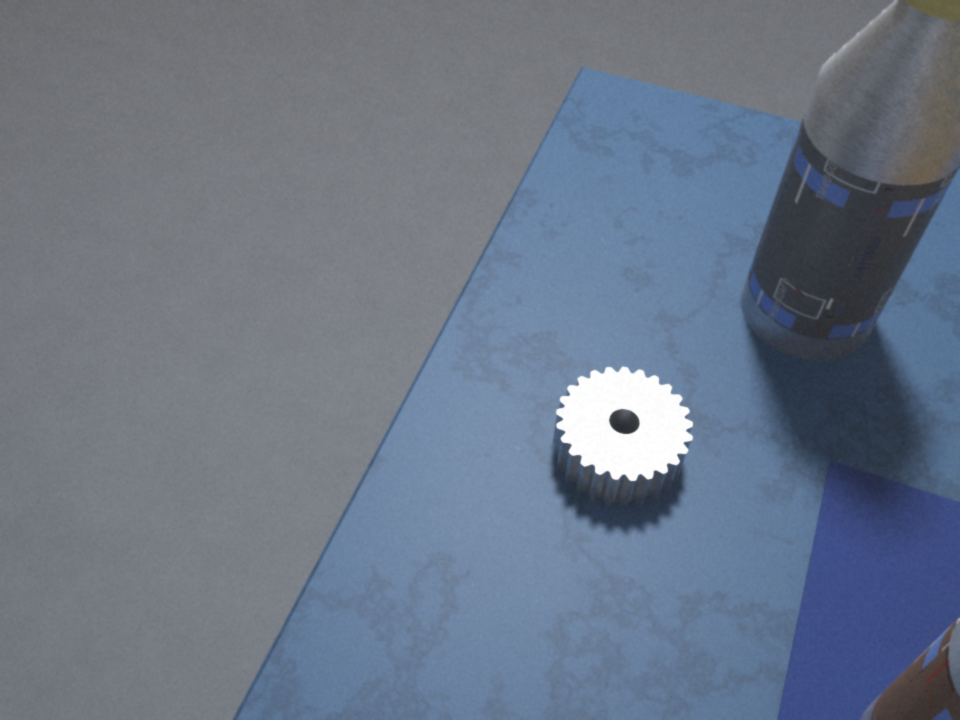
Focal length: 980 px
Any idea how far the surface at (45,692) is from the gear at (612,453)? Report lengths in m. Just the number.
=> 1.10
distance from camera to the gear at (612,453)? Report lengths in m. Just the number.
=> 0.38
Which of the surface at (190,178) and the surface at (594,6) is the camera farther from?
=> surface at (594,6)
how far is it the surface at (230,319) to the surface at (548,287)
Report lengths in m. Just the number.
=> 1.21
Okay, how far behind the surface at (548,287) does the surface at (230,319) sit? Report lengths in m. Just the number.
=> 1.13
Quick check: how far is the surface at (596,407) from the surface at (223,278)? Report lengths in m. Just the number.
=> 1.35
